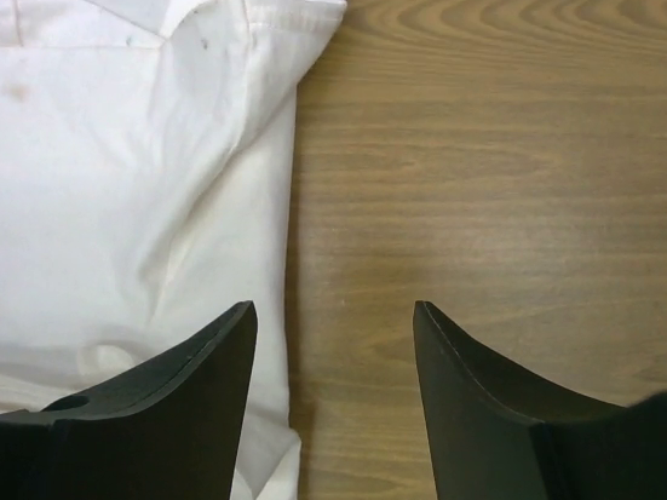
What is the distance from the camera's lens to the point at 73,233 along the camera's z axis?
0.26 metres

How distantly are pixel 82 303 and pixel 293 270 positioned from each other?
0.385ft

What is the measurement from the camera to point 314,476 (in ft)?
0.82

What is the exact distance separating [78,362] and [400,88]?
21.9cm

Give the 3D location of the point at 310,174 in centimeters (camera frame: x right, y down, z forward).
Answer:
(-1.2, -3.9, 24.7)

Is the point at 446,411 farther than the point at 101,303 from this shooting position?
No

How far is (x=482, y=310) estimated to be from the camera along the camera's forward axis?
0.24 meters

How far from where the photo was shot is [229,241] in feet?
0.78

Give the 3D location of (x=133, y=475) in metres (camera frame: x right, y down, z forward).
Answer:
(-0.028, 0.032, 0.068)

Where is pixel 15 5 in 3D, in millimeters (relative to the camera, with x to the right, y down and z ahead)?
(-173, -133, 263)

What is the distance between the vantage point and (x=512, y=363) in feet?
0.30

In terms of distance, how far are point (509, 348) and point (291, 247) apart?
12.3cm

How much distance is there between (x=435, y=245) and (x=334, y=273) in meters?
0.05

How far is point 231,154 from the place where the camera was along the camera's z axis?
225 mm

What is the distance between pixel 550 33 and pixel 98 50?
0.773 feet

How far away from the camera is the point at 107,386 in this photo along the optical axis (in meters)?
0.09

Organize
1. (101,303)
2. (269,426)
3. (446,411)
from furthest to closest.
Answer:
(101,303), (269,426), (446,411)

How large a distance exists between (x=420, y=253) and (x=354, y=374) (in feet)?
0.23

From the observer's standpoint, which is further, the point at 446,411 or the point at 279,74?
the point at 279,74

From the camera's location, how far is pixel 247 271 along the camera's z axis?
235 mm

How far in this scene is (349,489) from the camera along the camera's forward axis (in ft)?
0.82

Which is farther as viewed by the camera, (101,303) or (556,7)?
(101,303)

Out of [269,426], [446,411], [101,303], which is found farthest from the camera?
[101,303]
